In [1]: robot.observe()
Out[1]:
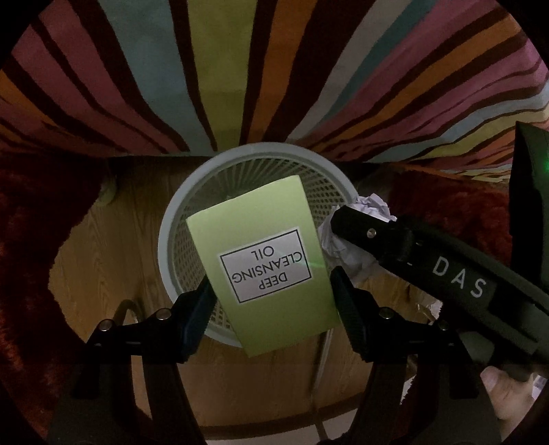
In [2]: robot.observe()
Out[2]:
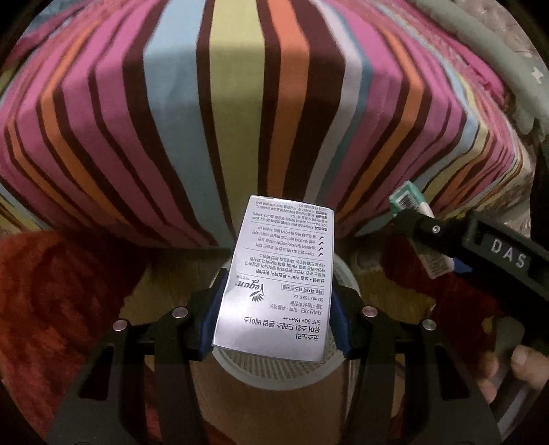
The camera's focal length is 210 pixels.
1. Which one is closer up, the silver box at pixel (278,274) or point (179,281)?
silver box at pixel (278,274)
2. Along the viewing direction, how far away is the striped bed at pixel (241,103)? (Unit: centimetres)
11
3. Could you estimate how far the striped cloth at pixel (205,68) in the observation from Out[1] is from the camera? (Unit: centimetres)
9
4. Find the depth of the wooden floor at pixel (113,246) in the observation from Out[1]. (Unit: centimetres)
36
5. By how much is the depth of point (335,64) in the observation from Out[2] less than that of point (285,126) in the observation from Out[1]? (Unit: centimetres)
8
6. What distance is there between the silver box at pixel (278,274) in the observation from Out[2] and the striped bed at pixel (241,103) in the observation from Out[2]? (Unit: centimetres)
10
